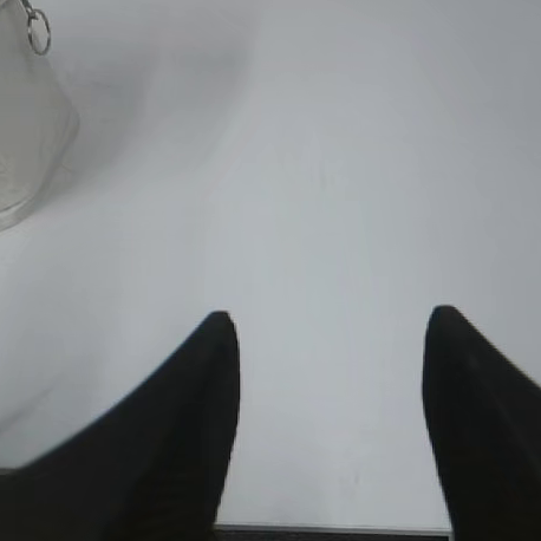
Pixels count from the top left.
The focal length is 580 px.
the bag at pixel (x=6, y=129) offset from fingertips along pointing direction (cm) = 28
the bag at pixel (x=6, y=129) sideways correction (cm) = left 21
